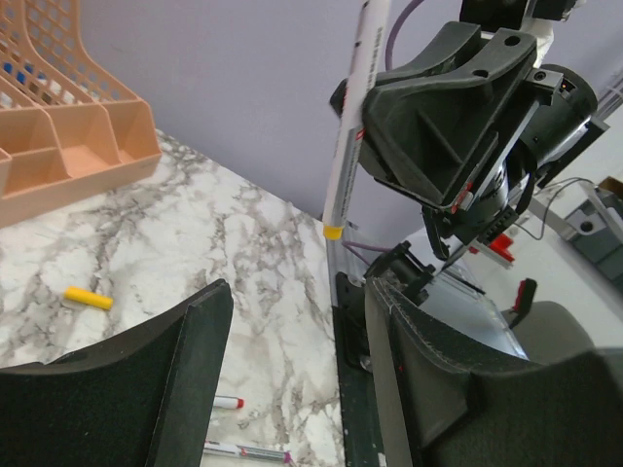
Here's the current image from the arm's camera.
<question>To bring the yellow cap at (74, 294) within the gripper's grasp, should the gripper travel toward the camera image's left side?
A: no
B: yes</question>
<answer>B</answer>
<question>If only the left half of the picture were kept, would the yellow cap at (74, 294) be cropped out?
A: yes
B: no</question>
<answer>B</answer>
